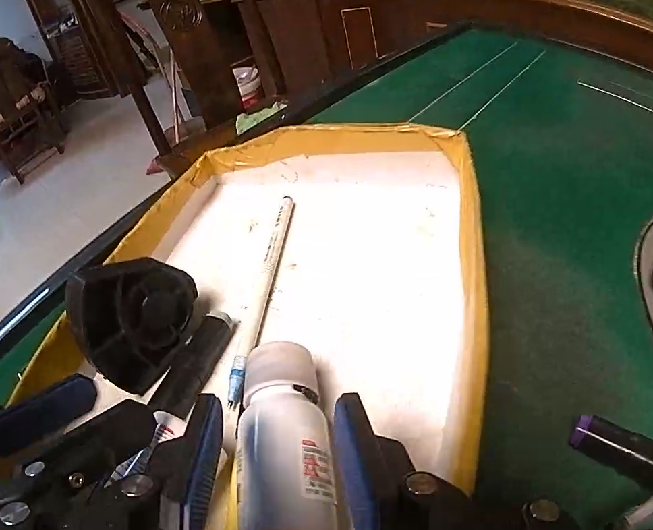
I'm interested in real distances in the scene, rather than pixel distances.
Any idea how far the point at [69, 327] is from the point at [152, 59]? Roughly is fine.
407 centimeters
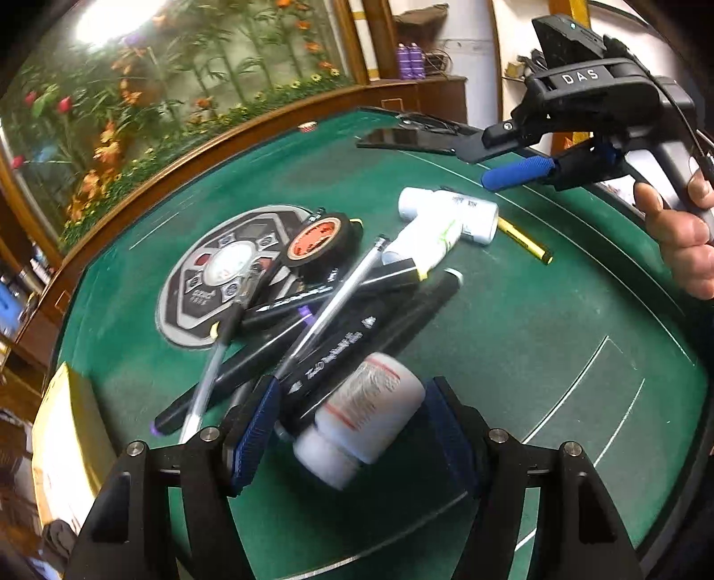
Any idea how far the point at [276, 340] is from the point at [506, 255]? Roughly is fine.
18 centimeters
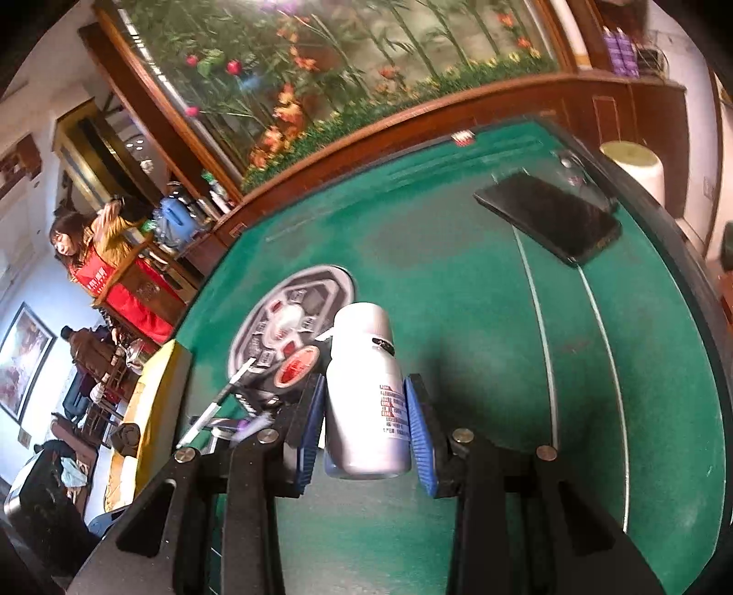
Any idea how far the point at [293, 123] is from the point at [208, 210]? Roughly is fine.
78 centimeters
